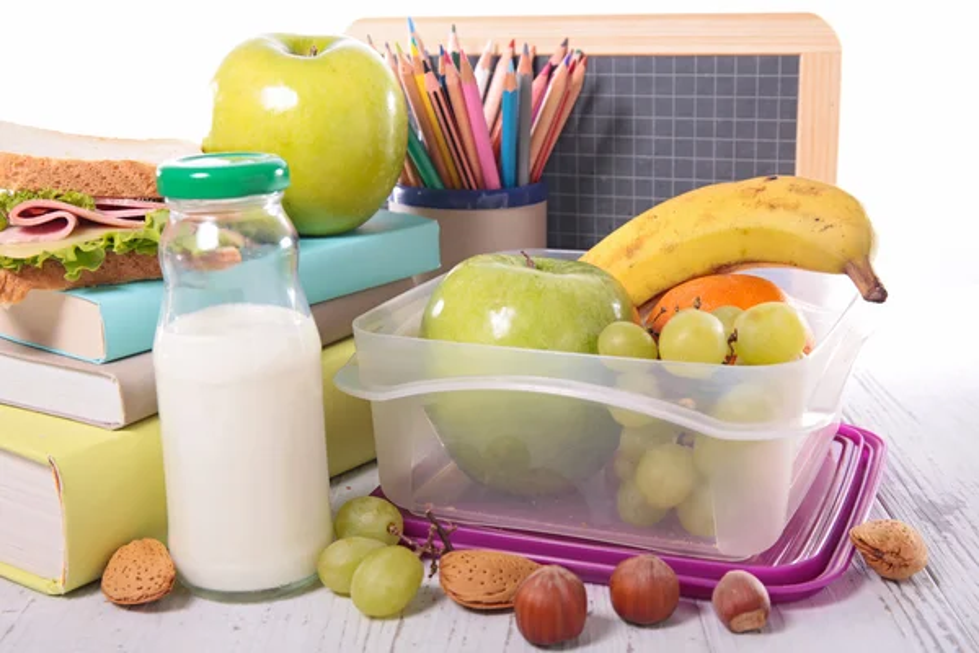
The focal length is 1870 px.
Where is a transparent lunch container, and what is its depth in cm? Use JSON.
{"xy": [609, 426], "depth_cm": 70.1}
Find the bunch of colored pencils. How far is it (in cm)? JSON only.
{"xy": [482, 111], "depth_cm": 91.1}
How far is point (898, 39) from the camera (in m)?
1.16
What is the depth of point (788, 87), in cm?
100.1
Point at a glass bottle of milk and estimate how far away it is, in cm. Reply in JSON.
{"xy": [239, 382], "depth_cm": 67.6}
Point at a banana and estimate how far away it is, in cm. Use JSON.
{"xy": [744, 235], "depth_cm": 80.9}
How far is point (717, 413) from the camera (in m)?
0.68
